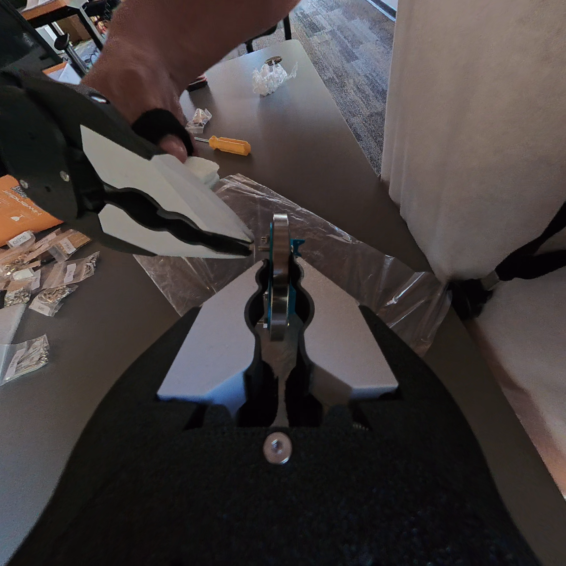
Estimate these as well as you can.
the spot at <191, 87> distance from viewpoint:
46.6 cm.
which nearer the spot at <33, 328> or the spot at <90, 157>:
The spot at <90, 157>.
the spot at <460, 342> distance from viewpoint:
17.8 cm.
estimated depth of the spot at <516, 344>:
14.9 cm.
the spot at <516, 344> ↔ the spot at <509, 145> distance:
11.7 cm.
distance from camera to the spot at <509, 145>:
12.2 cm.
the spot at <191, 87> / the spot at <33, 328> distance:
49.0 cm.
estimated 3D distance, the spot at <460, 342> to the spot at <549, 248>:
8.3 cm.
